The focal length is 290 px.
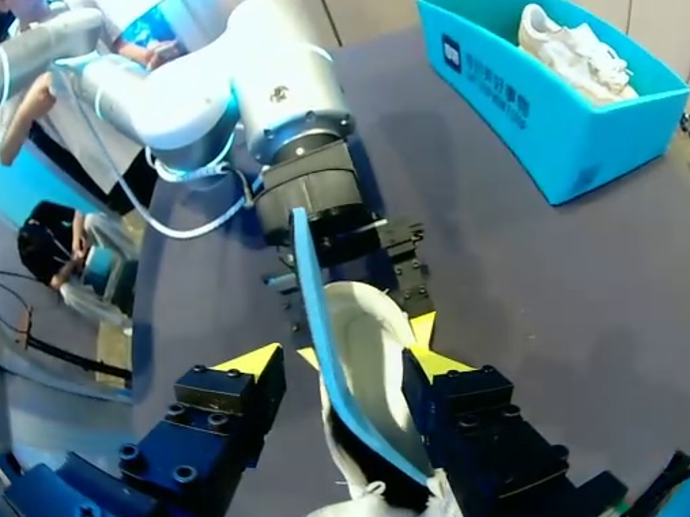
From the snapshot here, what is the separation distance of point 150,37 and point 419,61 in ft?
6.216

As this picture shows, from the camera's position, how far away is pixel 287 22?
0.196m

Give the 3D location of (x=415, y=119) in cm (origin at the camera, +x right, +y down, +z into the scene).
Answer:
(10.6, -20.6, 38.1)

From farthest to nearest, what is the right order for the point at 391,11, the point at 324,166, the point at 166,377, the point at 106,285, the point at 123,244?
the point at 106,285
the point at 123,244
the point at 391,11
the point at 166,377
the point at 324,166

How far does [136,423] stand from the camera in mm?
305

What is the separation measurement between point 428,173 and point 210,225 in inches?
12.91

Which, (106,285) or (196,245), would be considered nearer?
(196,245)

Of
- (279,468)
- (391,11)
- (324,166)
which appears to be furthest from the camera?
(391,11)

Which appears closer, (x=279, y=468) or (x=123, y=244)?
(x=279, y=468)

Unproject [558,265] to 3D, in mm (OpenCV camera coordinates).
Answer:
(221, 11, 238)

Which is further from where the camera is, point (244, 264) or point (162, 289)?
point (162, 289)

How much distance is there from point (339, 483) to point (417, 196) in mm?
325

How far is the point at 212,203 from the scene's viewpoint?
1.447ft

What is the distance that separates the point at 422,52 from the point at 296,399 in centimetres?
63.5

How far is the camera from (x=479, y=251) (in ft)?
0.901

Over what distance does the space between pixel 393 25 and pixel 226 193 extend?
4.911ft

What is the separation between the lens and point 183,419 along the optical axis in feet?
0.215

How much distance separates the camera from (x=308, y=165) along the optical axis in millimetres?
193

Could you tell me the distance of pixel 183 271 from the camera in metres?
0.397

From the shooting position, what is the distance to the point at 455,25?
265 mm

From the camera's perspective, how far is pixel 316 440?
0.243 meters

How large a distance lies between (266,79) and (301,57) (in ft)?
0.117

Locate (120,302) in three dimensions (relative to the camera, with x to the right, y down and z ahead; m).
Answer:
(-1.611, 0.346, 1.583)
